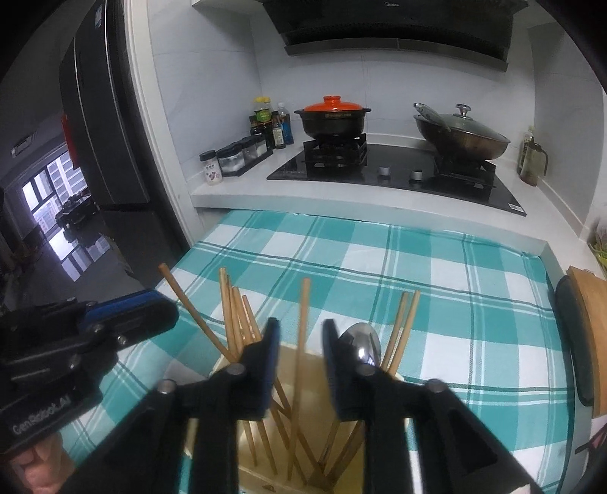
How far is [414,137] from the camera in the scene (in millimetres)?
779

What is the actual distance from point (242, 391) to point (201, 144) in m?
0.794

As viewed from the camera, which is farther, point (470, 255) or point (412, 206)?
point (412, 206)

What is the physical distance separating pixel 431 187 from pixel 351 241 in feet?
0.885

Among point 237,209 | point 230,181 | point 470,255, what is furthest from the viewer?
point 230,181

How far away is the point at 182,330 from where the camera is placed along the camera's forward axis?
35.3cm

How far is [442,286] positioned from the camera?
34.8cm

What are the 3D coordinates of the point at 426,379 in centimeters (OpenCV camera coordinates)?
(16.5, 15.1, 24.4)

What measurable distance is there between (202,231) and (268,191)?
31.8 centimetres

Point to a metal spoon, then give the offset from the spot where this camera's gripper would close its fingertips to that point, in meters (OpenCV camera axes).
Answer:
[362, 344], offset (0.047, 0.026, 0.037)

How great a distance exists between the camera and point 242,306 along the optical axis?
0.195 metres

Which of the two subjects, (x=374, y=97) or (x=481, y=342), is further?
(x=374, y=97)

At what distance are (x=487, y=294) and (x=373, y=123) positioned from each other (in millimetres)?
817

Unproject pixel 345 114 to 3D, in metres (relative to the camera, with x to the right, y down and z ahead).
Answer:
(0.134, -0.427, 0.569)

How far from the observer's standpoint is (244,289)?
41.0 cm

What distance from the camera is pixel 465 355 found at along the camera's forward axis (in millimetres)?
250

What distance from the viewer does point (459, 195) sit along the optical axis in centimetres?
46.1

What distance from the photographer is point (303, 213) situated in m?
0.558
